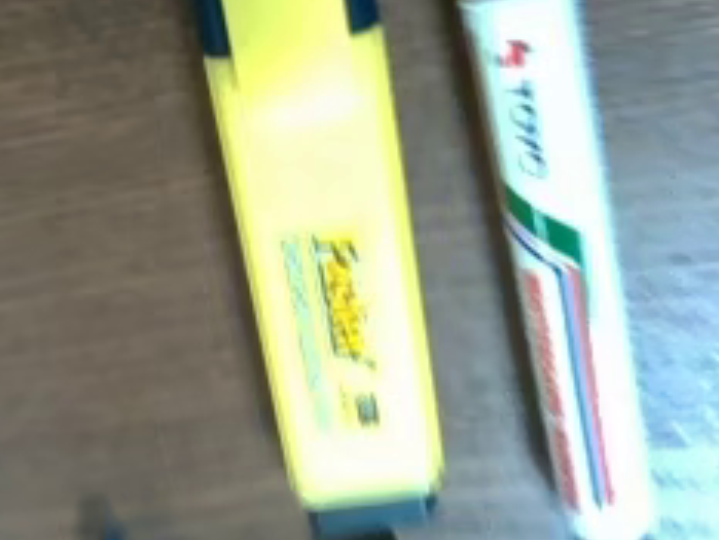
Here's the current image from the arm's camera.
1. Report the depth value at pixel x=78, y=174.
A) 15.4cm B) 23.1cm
A)
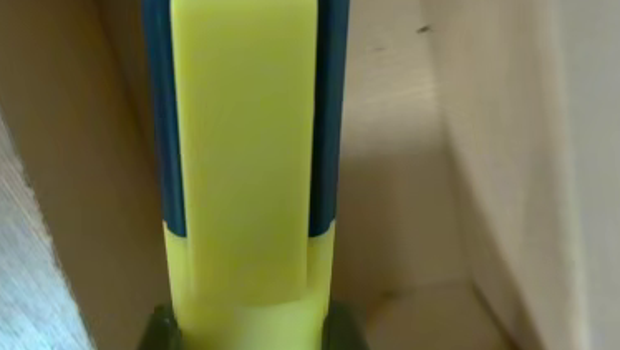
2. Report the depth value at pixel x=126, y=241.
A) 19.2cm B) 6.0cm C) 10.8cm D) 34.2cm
A)
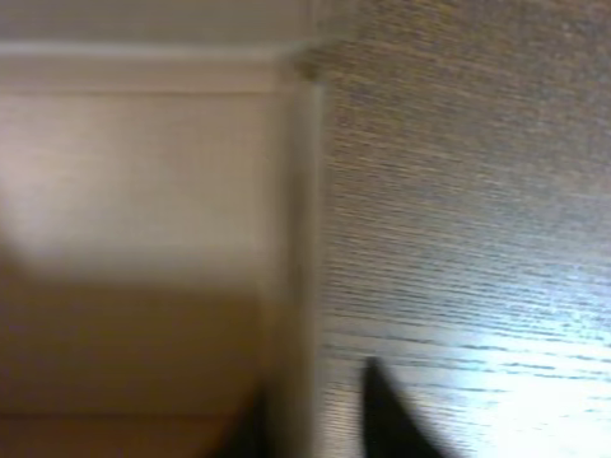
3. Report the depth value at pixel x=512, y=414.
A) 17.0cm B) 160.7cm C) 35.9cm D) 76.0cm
A)
